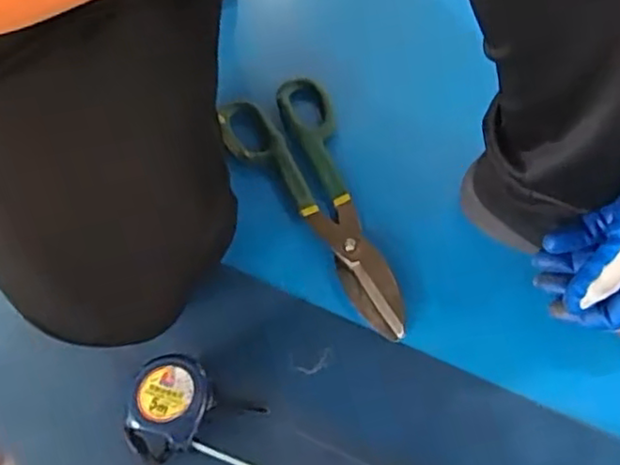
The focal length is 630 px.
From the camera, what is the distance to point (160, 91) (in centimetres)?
47.1

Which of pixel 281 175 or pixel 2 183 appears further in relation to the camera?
pixel 281 175

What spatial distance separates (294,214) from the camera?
598mm

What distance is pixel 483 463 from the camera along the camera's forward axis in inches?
18.18

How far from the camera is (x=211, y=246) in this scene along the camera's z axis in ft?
1.623

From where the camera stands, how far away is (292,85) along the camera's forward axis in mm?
668

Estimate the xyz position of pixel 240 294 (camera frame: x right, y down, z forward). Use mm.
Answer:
(-58, 55, 566)

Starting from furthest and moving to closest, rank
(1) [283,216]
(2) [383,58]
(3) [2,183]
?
1. (2) [383,58]
2. (1) [283,216]
3. (3) [2,183]

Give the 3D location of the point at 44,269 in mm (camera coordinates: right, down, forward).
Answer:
(-170, 26, 443)

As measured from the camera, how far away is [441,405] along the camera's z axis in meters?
0.495

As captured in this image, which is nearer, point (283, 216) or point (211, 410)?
point (211, 410)

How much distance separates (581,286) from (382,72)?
418 mm

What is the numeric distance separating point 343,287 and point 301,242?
62mm

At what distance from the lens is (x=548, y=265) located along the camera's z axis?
0.445 m

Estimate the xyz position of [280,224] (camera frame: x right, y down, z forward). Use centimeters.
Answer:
(-2.5, -0.7, 59.6)

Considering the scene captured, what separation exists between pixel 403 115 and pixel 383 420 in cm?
37.2

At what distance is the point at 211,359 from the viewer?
527mm

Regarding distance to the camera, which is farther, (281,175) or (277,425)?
(281,175)

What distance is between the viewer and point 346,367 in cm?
52.0

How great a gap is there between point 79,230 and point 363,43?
0.423 metres

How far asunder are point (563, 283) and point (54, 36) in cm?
37.2

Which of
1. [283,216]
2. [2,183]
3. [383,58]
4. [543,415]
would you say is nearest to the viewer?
[2,183]

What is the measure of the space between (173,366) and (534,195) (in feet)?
0.984
